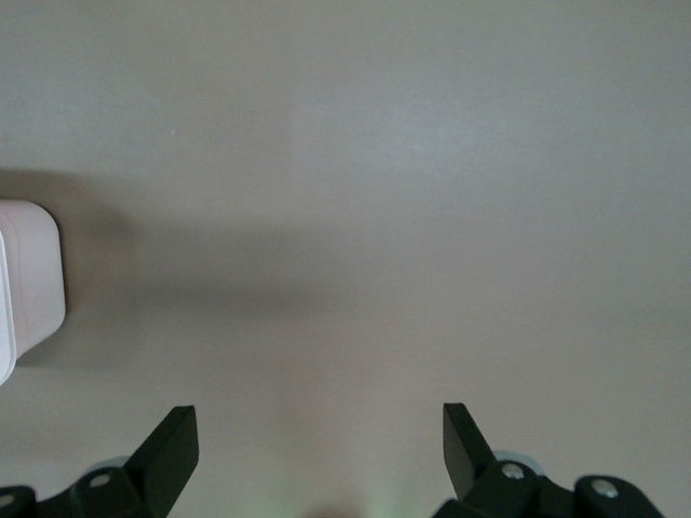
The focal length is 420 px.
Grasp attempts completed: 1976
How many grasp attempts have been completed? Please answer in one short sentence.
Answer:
A total of 1976 grasp attempts have been completed.
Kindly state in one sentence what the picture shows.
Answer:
The picture shows two black gripper fingers over a mostly empty grey surface, with part of a pale, rounded object at the left.
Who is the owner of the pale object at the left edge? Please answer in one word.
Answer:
Unknown
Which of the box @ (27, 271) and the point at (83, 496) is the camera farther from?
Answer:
The box @ (27, 271)
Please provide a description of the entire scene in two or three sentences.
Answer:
The view is dominated by a plain, greyish surface with soft shadows and faint reflections. A pale object with rounded corners is partly visible at the left edge. Two black gripper fingers with metal fasteners extend into view from the bottom.
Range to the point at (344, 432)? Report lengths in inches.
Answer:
Around 25.6 inches
